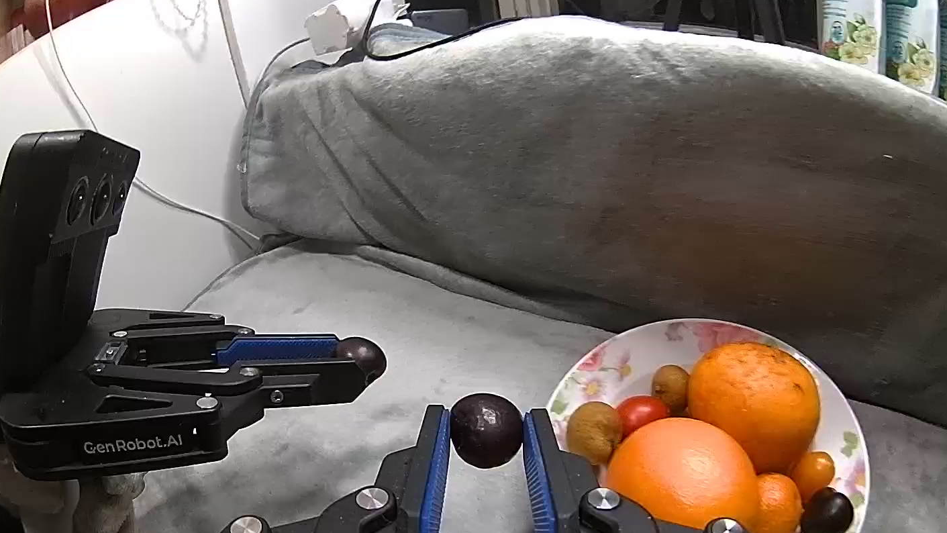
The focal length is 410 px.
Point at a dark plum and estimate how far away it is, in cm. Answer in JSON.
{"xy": [484, 423], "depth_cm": 11.6}
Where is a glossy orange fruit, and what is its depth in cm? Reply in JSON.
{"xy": [685, 471], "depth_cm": 12.4}
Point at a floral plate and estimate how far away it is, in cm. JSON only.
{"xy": [614, 371], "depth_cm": 22.1}
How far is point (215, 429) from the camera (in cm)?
10.0
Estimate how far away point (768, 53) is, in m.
0.135
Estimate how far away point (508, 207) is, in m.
0.262
